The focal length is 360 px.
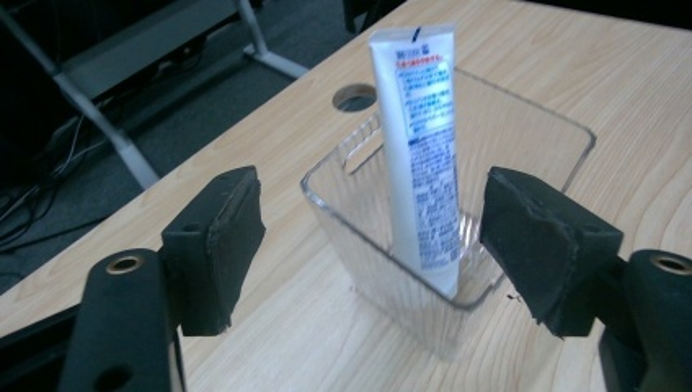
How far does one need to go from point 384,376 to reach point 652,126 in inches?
11.45

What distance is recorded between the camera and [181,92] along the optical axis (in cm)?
171.7

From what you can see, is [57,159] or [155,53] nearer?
[155,53]

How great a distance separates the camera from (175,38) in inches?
56.95

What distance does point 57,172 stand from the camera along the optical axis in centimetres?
148.4

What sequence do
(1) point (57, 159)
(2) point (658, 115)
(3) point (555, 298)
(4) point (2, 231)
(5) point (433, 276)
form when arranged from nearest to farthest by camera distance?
(3) point (555, 298)
(5) point (433, 276)
(2) point (658, 115)
(4) point (2, 231)
(1) point (57, 159)

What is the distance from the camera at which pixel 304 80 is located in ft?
1.379

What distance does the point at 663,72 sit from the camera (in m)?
0.322

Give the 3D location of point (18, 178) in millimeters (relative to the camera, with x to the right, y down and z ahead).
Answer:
(-1266, -68, 1359)

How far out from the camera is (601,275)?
0.229 ft

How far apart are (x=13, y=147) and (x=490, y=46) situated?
1.638 metres

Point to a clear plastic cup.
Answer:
[457, 270]

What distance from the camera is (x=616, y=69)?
13.24 inches

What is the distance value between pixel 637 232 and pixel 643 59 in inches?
8.15

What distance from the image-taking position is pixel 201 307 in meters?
0.074

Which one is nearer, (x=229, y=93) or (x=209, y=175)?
(x=209, y=175)

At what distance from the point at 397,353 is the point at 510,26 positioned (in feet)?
1.271

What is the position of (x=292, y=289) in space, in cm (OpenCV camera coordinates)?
(-3.8, 6.8, 25.6)
